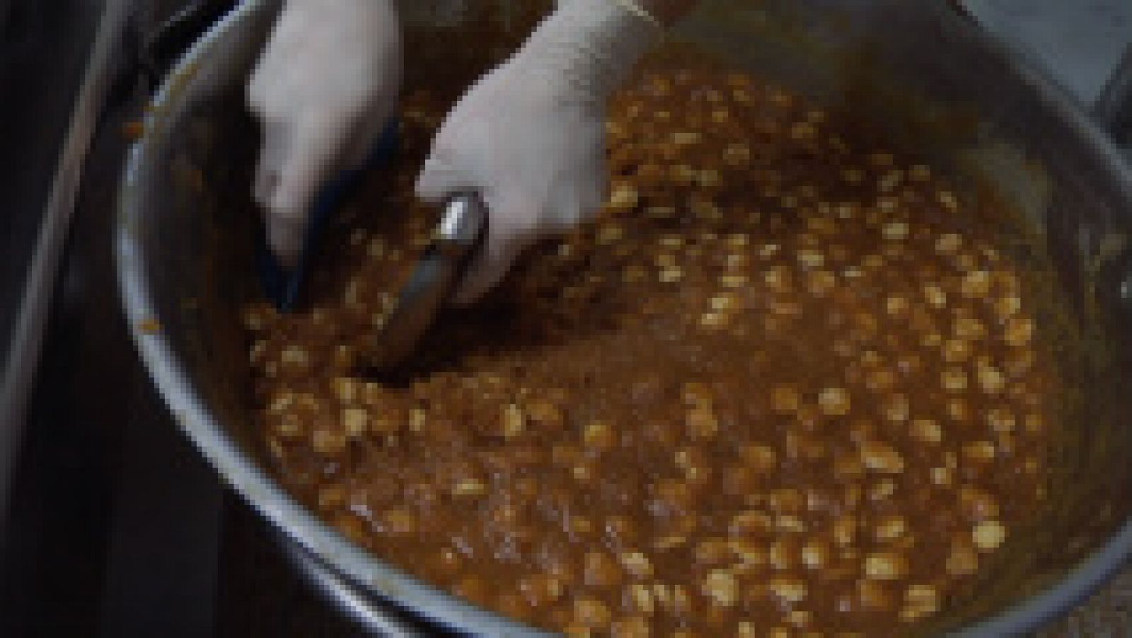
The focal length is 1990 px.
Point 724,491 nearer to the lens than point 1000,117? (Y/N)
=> Y
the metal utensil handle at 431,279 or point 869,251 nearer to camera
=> the metal utensil handle at 431,279
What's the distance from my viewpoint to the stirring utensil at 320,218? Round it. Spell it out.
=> four feet
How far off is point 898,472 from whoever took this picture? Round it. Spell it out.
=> four feet
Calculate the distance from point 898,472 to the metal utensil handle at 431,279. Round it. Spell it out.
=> one foot
